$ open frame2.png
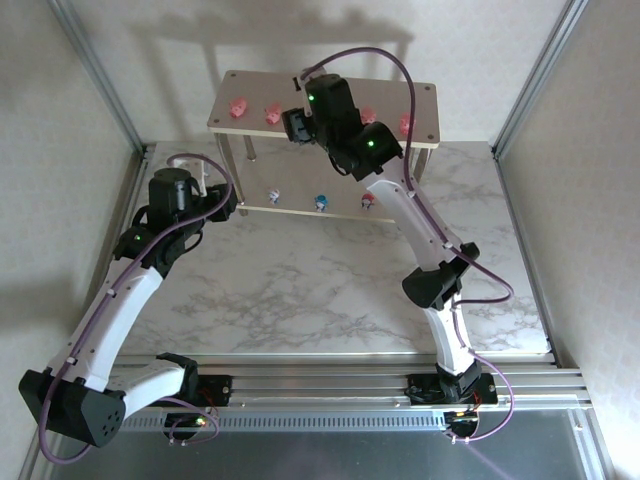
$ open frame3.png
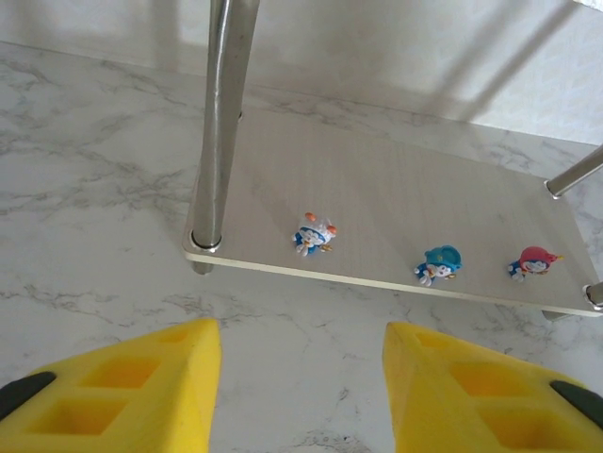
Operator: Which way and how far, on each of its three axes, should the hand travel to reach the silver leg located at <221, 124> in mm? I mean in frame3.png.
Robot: 47 left, then 20 up, then 138 forward
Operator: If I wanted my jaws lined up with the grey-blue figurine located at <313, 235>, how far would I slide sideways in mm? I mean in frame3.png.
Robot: 7 right
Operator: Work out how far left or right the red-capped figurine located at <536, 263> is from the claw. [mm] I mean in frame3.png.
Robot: 248 right
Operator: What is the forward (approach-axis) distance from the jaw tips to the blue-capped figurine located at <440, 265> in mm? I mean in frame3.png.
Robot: 222
